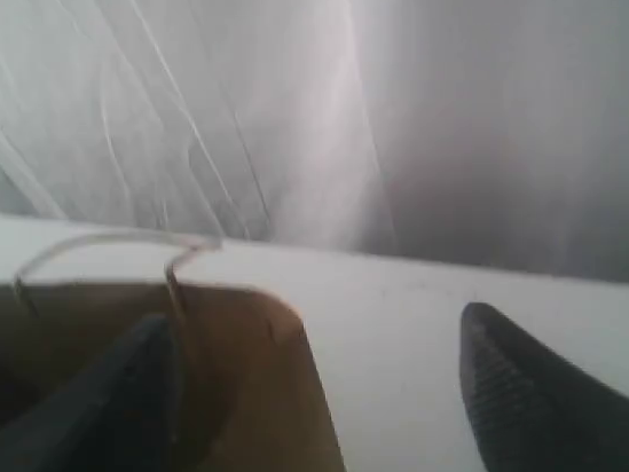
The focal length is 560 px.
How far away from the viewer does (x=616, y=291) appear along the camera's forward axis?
466 millimetres

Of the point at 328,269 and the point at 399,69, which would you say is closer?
the point at 399,69

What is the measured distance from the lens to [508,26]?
408 millimetres

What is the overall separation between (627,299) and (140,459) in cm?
47.5

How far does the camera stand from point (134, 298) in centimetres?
23.5

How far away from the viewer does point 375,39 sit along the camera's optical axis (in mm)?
453

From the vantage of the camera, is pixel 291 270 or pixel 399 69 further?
pixel 291 270

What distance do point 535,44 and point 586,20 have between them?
0.116 feet

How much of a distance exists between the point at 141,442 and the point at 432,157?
0.47m

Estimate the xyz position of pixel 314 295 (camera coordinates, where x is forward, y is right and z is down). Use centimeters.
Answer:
(53.0, 0.0, 5.5)

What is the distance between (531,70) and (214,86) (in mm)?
303

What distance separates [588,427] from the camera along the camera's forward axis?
0.238ft

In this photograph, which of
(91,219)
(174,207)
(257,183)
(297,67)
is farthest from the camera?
(91,219)

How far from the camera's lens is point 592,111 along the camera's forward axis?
434 millimetres

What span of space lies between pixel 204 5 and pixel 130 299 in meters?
0.35

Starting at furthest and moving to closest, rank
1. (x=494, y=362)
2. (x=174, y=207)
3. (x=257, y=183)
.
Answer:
1. (x=174, y=207)
2. (x=257, y=183)
3. (x=494, y=362)

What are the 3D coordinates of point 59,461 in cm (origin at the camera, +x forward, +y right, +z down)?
(6.9, -3.0, 2.7)

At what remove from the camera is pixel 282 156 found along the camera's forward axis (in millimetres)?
615

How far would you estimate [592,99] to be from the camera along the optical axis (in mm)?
426

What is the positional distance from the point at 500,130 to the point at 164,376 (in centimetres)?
43.7

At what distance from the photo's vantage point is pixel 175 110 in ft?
2.01

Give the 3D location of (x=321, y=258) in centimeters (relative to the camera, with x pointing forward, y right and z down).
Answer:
(56.0, 0.7, 2.2)

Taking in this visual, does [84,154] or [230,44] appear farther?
[84,154]
